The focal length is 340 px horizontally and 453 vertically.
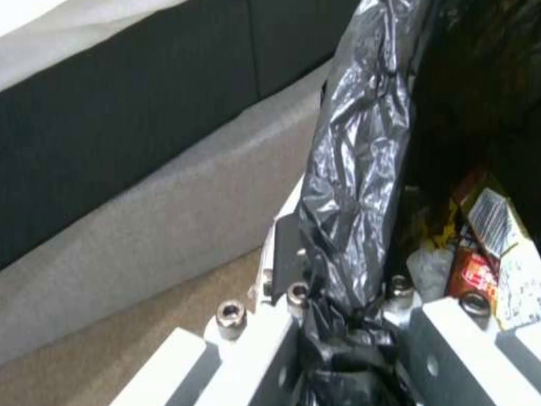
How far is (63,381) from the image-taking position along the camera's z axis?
0.474 metres

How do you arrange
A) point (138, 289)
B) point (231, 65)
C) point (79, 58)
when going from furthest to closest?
point (138, 289) > point (231, 65) > point (79, 58)

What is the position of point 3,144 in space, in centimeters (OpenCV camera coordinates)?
(-19.8, -3.3, 26.1)

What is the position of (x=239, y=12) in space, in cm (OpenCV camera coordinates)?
(-3.0, -14.0, 34.3)

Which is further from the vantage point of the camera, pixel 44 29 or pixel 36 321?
pixel 36 321

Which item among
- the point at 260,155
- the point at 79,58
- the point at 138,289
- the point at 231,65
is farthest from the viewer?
the point at 138,289

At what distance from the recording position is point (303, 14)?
0.402 metres

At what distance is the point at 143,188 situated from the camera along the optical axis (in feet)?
1.244

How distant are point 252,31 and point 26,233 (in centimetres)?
25.9

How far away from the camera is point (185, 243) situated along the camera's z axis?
1.530 feet

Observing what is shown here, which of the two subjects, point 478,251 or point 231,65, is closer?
point 478,251

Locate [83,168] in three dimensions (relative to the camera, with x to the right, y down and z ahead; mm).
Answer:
(-169, -23, 318)

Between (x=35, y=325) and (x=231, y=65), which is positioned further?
(x=35, y=325)

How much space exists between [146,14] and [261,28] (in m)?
0.129

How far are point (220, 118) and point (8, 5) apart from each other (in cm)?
21.1

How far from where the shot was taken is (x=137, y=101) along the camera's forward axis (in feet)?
1.037

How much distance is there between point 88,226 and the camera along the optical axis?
1.232 feet

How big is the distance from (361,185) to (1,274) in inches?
16.63

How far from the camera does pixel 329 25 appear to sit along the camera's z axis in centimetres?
43.9

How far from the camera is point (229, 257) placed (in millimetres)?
528

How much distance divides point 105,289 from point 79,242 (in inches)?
3.82

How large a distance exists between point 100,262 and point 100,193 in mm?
107

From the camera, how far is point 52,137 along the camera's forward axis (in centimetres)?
28.3
